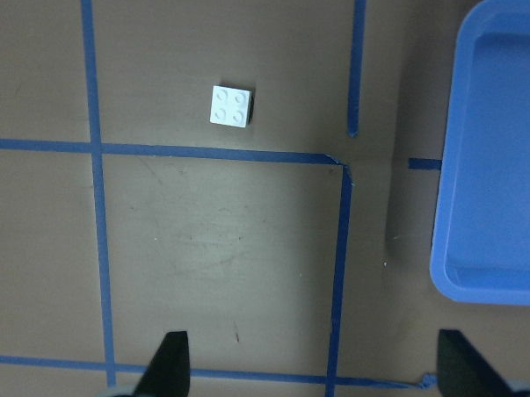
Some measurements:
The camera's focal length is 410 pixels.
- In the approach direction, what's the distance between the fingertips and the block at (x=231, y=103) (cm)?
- 21.6 centimetres
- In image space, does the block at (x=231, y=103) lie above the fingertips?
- yes
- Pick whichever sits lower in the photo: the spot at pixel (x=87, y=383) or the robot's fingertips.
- the spot at pixel (x=87, y=383)
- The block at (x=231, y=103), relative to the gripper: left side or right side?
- left
